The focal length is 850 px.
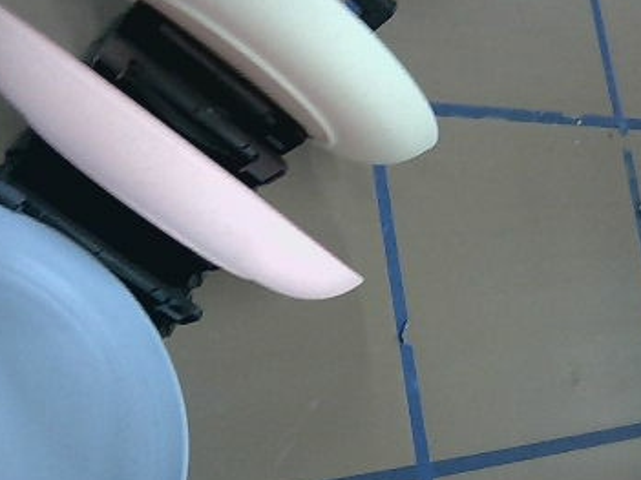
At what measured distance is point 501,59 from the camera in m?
0.628

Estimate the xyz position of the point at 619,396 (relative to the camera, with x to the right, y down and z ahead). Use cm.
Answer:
(21.7, 11.4, 61.5)

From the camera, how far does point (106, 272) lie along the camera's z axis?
40.9 centimetres

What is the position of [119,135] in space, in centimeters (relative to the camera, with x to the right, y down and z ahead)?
(-6.9, -3.6, 29.1)

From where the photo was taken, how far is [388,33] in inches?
22.79

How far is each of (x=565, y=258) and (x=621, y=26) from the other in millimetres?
223

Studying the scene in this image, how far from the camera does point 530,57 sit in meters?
0.644

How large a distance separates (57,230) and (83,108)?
0.119 meters

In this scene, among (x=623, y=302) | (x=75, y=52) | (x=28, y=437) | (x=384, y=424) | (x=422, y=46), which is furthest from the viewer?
(x=623, y=302)

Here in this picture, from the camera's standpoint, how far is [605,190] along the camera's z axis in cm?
65.4

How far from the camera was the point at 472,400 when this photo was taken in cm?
54.6

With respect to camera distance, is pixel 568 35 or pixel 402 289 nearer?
pixel 402 289

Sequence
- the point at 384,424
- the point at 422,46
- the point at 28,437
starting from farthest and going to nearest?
the point at 422,46
the point at 384,424
the point at 28,437

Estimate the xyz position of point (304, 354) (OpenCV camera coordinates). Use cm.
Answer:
(-1.0, 6.7, 49.2)

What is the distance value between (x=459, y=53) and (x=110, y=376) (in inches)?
13.69

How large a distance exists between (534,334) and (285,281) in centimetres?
30.9

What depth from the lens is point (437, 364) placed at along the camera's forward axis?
1.766ft

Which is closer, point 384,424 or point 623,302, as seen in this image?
point 384,424

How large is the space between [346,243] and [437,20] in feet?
0.619

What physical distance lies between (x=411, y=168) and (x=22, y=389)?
29.0 cm

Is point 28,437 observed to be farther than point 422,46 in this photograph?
No

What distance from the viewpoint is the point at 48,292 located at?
403 mm

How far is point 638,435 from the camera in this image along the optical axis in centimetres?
61.5
